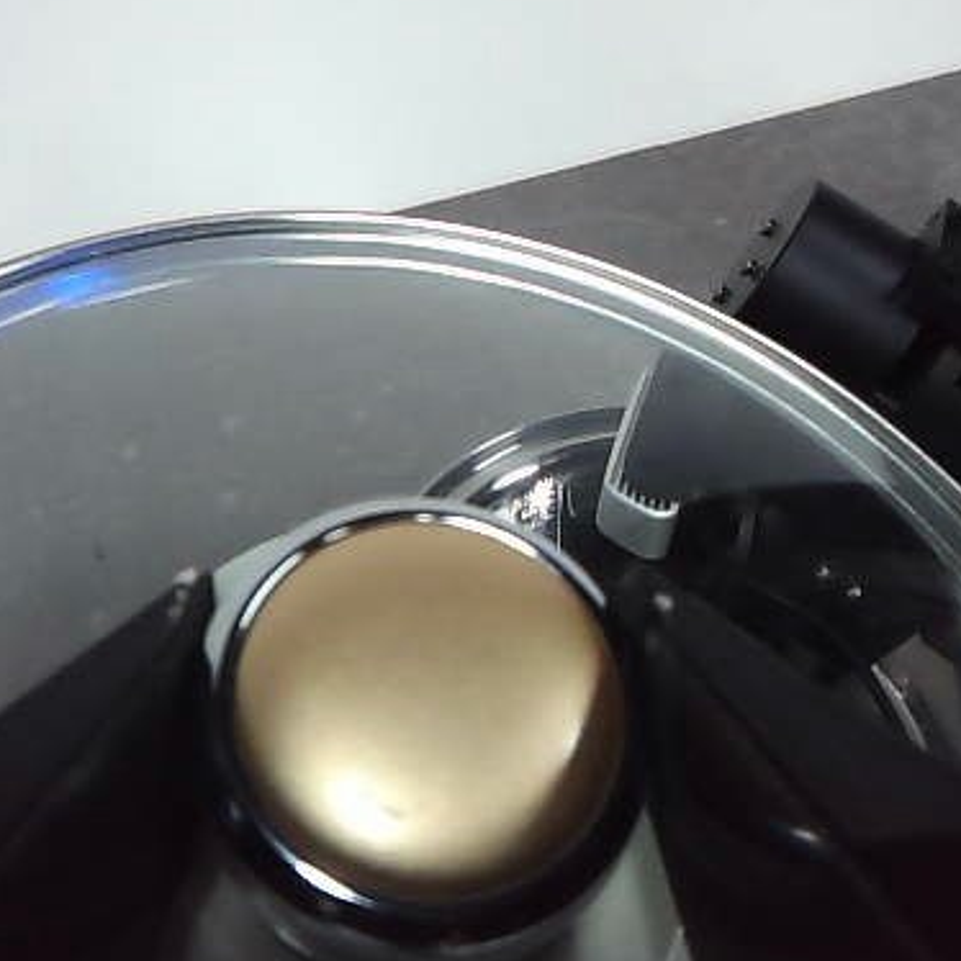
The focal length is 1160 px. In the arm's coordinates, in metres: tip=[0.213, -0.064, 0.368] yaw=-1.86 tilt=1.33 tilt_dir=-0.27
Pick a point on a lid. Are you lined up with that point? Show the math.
Lid: pixel (104, 414)
Spot straight below the gripper: (416, 607)
Offset right in the image: about -0.058 m
Offset up in the image: about 0.072 m
Image right, in the arm's axes = (cos(yaw), sin(yaw)) = (cos(-1.86), sin(-1.86)) = (-0.285, -0.958)
Image up, in the arm's axes = (-sin(yaw), cos(yaw)) = (0.958, -0.285)
Move = offset right * image right + offset up * image up = -0.058 * (-0.285, -0.958) + 0.072 * (0.958, -0.285) = (0.086, 0.035) m
New position = tip + move = (0.213, -0.064) + (0.086, 0.035) = (0.299, -0.029) m
Length of the move = sqrt(0.086^2 + 0.035^2) = 0.093 m
Lined up (within 0.02 m)? 0.093 >= 0.02, so no
